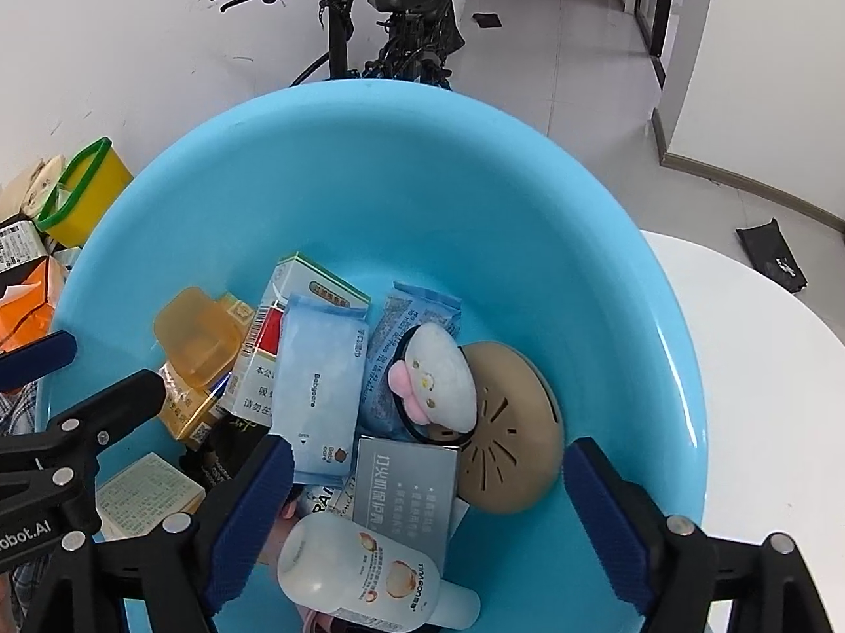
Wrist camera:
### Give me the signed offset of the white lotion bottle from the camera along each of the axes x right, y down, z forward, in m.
-0.022, 0.084, 0.120

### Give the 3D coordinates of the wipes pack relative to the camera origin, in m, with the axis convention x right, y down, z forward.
-0.047, 0.021, 0.178

